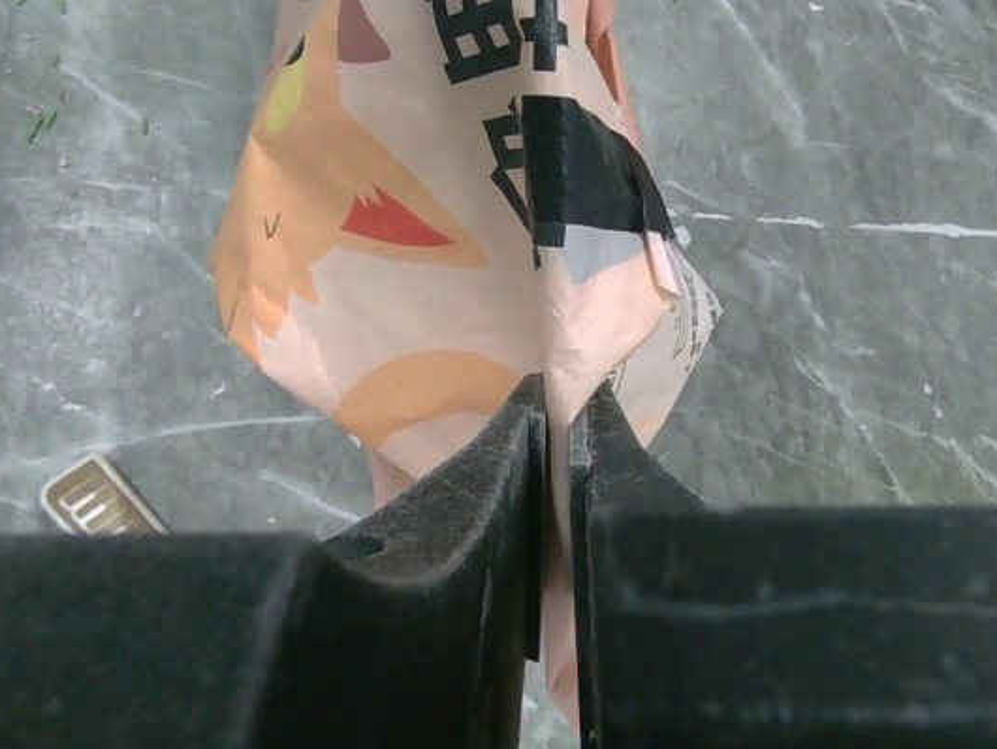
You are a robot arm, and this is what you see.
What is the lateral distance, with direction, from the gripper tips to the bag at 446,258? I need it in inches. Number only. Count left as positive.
0.9
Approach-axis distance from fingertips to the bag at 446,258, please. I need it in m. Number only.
0.022
